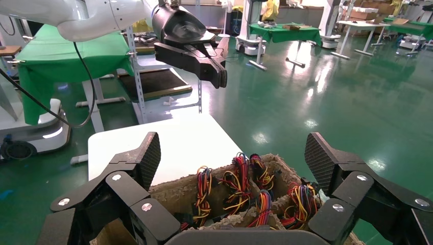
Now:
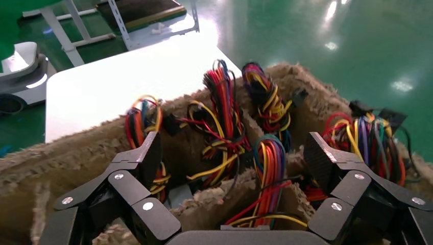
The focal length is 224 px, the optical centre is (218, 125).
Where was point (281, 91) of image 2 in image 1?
[268, 168]
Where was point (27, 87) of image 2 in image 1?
[43, 136]
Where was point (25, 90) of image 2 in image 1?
[40, 139]
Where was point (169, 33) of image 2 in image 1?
[177, 106]
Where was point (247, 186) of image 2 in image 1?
[252, 215]
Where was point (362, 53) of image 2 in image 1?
[331, 135]
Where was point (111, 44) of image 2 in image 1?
[121, 105]
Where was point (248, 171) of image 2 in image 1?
[252, 207]
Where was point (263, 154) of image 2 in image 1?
[261, 198]
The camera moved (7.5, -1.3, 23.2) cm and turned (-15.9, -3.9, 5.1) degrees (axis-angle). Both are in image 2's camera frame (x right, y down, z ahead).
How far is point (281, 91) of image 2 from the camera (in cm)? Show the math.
Same point in image 1: (268, 168)
Lens distortion: small
With the camera's turn undone = (268, 168) rotated by (15.9, 3.9, -5.1) degrees = (285, 100)
Disparity in y = 100 − 91 = 9 px, too small to triangulate
Depth ≈ 26.4 cm
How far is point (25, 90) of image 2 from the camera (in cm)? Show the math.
Same point in image 1: (40, 139)
Lens distortion: small
With the camera's turn undone = (40, 139) rotated by (15.9, 3.9, -5.1) degrees = (61, 92)
Disparity in x = 61 − 25 = 36 px
Pixels from centre = 61 − 218 = -157 px
Depth = (focal length × move right − pixels from centre × move ahead) / disparity = (224 × 7.5 − (-157) × 23.2) / 36 = (1680 − (-3642.4)) / 36 = 5322.4 / 36 = 147.8 cm
